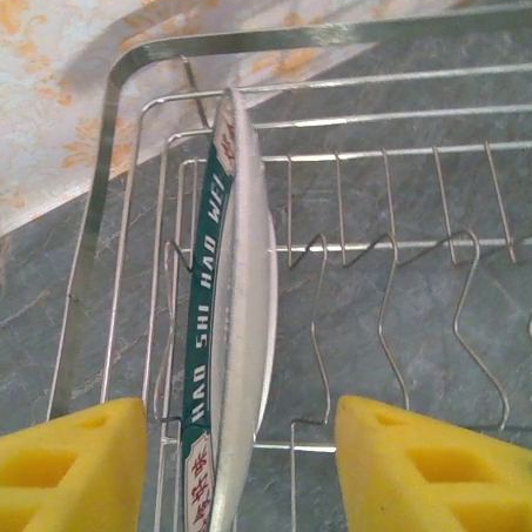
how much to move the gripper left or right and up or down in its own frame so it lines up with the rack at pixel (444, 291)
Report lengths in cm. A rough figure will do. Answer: Right by 12cm, then down by 7cm
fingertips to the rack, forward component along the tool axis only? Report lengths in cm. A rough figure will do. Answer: Roughly 17cm
